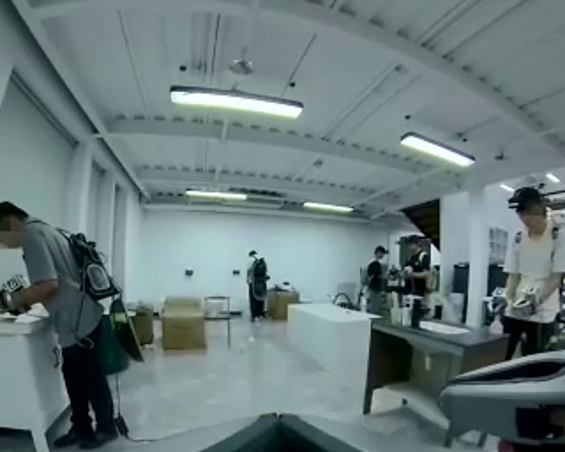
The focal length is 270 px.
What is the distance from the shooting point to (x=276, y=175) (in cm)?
518.8

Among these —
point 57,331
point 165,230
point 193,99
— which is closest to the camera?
point 57,331

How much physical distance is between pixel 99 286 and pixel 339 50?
250.8 cm

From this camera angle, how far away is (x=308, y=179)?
527.8 cm

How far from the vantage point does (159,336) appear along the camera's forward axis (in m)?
3.732

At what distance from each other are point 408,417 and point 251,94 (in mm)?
3021

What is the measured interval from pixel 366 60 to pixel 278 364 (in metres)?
3.261

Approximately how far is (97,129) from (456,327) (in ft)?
13.739

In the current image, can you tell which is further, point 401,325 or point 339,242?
point 339,242

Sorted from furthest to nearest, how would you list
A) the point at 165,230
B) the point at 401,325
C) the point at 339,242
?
1. the point at 339,242
2. the point at 165,230
3. the point at 401,325

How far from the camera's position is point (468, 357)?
3.595 feet

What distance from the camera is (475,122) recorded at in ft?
9.487

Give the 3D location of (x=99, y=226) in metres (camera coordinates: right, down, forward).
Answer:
(-2.750, -0.096, 3.628)

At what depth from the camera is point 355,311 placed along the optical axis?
348.9cm

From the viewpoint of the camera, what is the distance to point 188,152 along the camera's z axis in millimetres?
4167

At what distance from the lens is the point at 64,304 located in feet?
3.645

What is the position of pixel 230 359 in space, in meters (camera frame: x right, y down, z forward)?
(-0.651, 1.627, 2.973)

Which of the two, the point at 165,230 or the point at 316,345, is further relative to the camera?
the point at 165,230

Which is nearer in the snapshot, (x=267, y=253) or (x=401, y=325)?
(x=401, y=325)

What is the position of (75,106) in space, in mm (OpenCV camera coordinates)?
(-2110, -1355, 2373)

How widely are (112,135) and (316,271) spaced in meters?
4.419

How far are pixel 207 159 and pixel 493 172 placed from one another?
4.604 m

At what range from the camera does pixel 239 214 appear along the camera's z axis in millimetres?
5491
